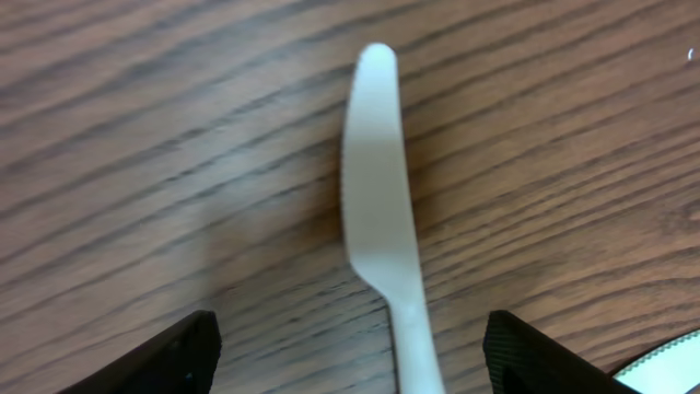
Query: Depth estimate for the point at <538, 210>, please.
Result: Seen from the camera, the point at <538, 210> lies at a depth of 0.12 meters.
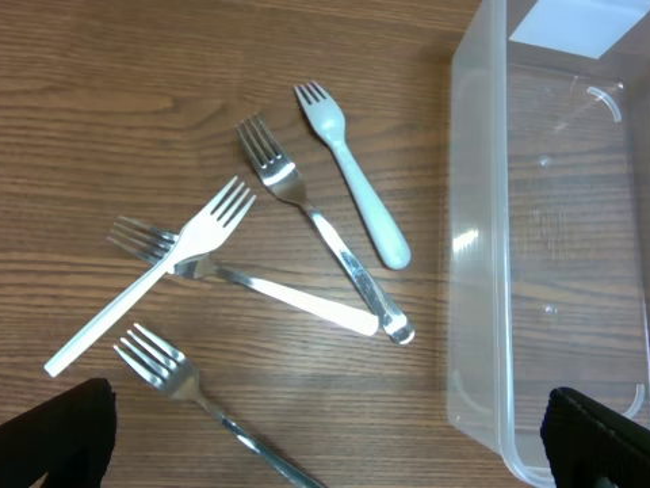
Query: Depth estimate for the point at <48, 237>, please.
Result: Seen from the camera, the point at <48, 237> lies at a depth of 0.29 meters.
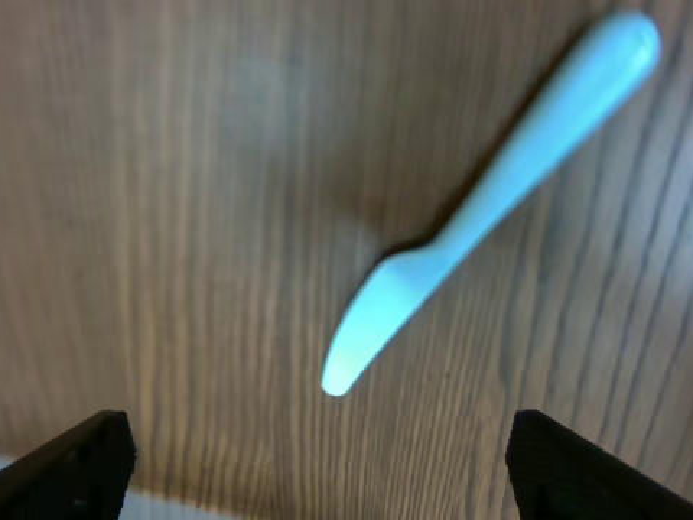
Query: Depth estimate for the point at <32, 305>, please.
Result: Seen from the camera, the point at <32, 305> lies at a depth of 0.21 meters.
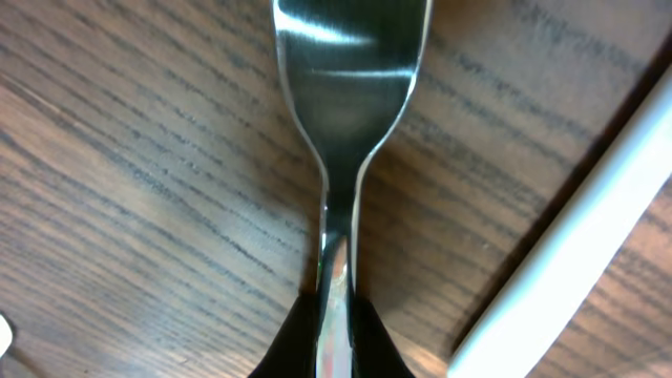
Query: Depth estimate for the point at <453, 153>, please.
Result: Seen from the camera, the point at <453, 153> lies at a depth of 0.07 meters.
